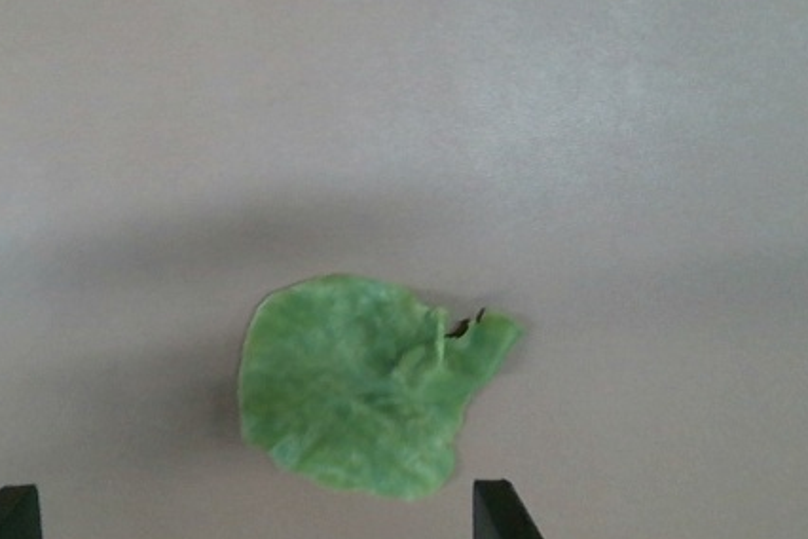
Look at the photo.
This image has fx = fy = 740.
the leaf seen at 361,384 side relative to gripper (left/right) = Right.
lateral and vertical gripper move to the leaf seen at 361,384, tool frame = Right: 38 mm; down: 37 mm.
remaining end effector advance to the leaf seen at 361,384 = 182 mm.
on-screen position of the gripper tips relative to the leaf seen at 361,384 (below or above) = Below.
